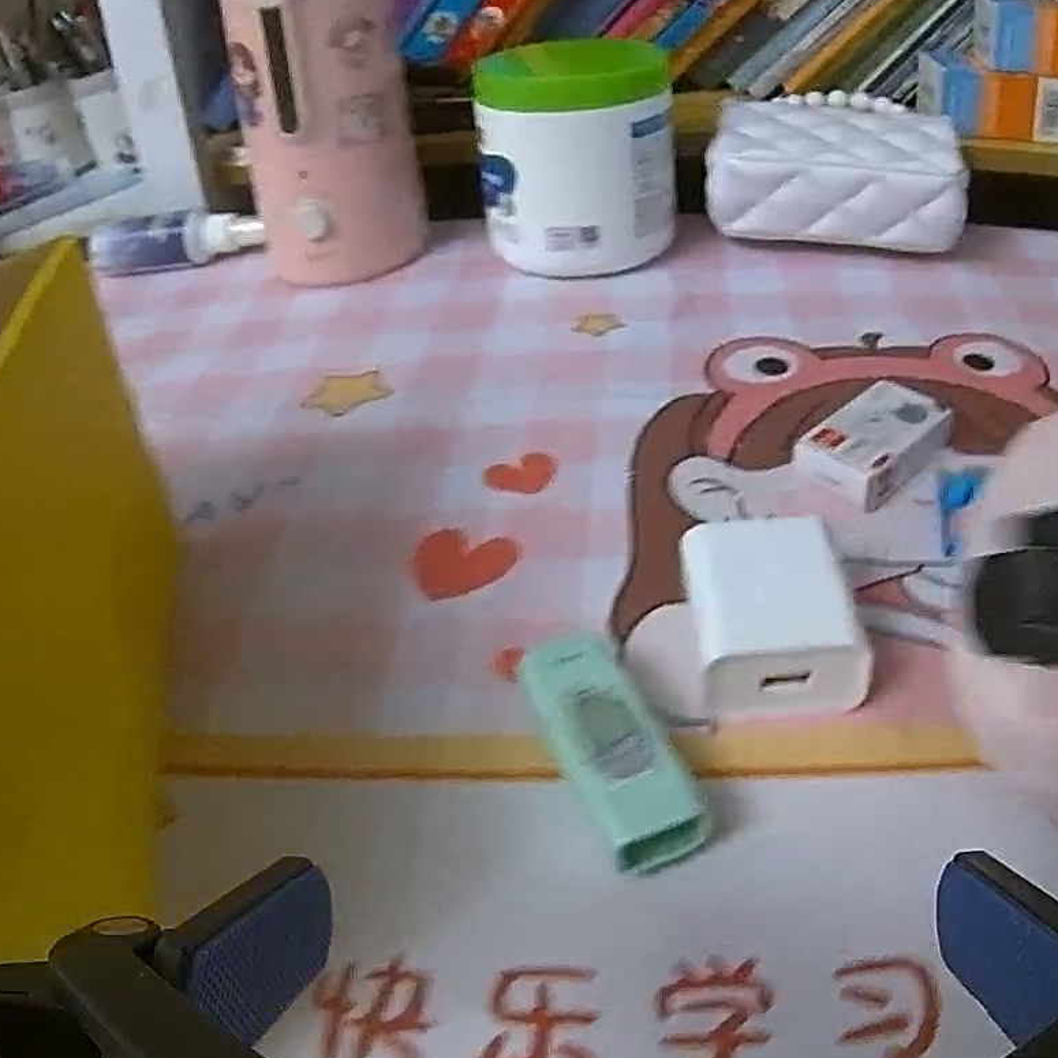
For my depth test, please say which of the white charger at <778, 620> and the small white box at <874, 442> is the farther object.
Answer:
The small white box is further.
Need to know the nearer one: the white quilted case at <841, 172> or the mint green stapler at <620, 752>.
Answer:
The mint green stapler is nearer the lens.
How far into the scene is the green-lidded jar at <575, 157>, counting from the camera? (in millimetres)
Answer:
425 millimetres from the camera.
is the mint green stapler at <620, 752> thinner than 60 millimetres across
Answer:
Yes.
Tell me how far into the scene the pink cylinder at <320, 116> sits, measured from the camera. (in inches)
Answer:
The pink cylinder at <320, 116> sits about 16.7 inches away.
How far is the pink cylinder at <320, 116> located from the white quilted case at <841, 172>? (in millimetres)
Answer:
Close to 249 millimetres.
